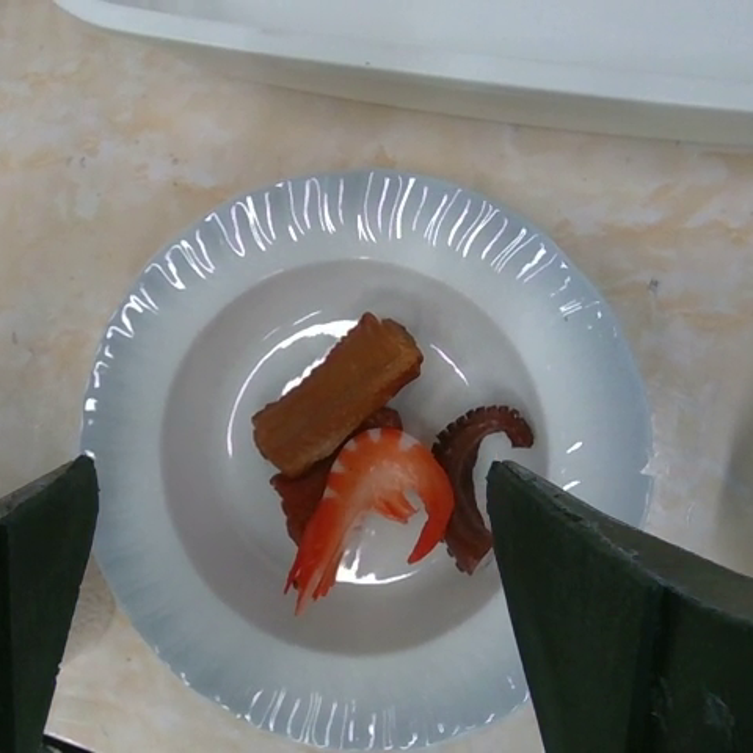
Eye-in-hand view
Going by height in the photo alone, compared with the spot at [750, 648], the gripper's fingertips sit higher.
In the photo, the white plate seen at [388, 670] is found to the right of the gripper.
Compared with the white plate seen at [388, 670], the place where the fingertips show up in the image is higher.
